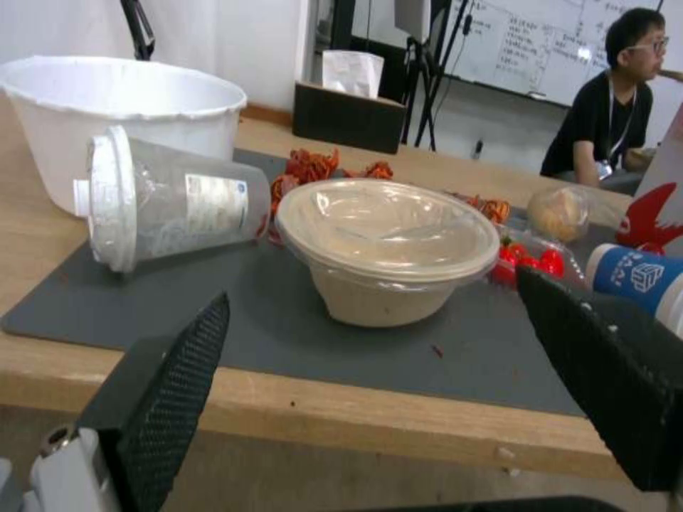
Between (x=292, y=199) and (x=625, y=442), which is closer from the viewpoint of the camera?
(x=625, y=442)

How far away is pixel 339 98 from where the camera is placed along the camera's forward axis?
68.9 centimetres

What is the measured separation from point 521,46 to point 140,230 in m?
2.897

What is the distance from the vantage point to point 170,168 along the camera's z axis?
287 mm

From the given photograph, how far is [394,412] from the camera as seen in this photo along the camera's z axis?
250 mm

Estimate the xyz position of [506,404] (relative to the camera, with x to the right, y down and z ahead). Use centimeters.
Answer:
(12.9, 8.4, 26.6)

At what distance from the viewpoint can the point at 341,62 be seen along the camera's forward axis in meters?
0.715

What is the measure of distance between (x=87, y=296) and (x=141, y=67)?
0.294 meters

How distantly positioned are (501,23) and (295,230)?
108.46 inches

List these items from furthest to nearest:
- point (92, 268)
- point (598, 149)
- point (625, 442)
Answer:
1. point (598, 149)
2. point (92, 268)
3. point (625, 442)

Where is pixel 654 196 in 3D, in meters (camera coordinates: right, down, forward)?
(0.491, -0.075, 0.536)

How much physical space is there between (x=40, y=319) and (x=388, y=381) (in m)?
0.260

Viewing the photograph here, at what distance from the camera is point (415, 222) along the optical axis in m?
0.358

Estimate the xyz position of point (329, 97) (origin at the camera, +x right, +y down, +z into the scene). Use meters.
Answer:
(-0.021, -0.242, 0.687)

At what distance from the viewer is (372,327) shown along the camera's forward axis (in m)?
0.307

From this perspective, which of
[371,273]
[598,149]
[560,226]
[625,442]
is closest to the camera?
[625,442]

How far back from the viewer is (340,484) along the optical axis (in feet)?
3.469

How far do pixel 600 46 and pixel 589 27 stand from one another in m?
0.150

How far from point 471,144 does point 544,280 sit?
123.55 inches

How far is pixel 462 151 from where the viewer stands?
116.88 inches

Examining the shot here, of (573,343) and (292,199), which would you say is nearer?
(573,343)

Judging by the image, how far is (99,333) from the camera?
25.1cm

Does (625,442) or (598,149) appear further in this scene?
(598,149)
